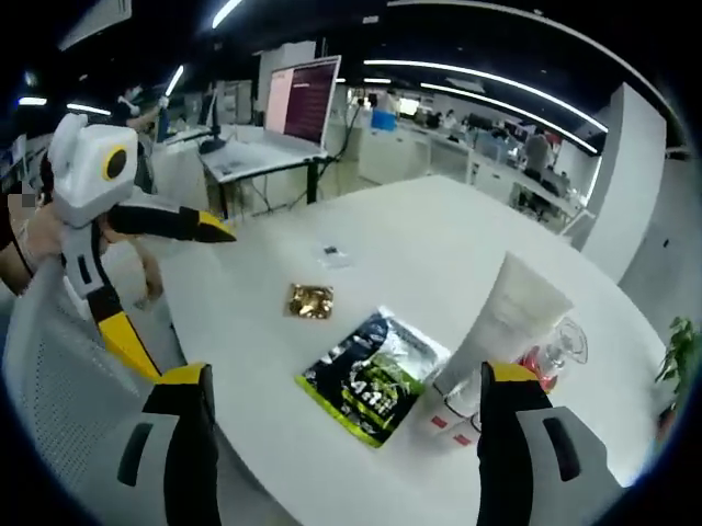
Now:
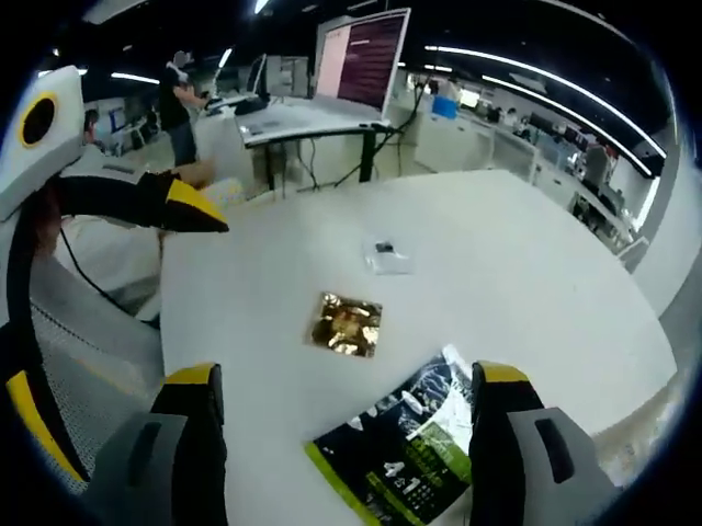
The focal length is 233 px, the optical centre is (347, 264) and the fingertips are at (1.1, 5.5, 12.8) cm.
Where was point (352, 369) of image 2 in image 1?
[317, 327]
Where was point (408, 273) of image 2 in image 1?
[350, 265]
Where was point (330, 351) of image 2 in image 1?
[300, 317]
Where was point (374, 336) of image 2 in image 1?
[329, 305]
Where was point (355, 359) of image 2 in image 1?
[318, 321]
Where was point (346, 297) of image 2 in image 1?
[307, 285]
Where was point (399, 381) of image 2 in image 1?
[351, 331]
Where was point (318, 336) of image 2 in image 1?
[292, 310]
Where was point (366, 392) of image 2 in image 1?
[329, 339]
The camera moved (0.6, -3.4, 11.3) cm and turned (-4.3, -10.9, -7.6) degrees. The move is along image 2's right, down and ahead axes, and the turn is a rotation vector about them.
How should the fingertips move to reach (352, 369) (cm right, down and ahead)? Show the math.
In image 1: (317, 327)
Lens distortion: too large to triangulate
Depth by eye: about 18.6 cm
Right of the camera: about 0.5 cm
Down from the camera: about 9.0 cm
Offset = (right, down, depth) - fingertips = (0.5, 9.0, 18.6) - (1.1, 5.5, 12.8) = (-0.6, 3.5, 5.8) cm
If I closed now, would that point be between the fingertips? no
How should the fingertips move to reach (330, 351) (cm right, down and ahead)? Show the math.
In image 1: (300, 317)
Lens distortion: small
Corrected for the turn = (300, 317) rotated by (4.3, 10.9, 7.6) degrees = (340, 294)
Parallax in y = 294 - 351 = -57 px
Pixels from centre = 294 - 264 = 30 px
Depth = (focal length * move down - pixels from centre * move ahead) / parallax = (233 * (-3.4) - 30 * 11.3) / (-57) = (-792.2 - 339) / (-57) = -1131.2 / (-57) = 19.8 cm
Right of the camera: about -1.5 cm
Down from the camera: about 7.7 cm
Offset = (right, down, depth) - fingertips = (-1.5, 7.7, 19.8) - (1.1, 5.5, 12.8) = (-2.6, 2.2, 7.0) cm
If I closed now, would that point be between the fingertips? no
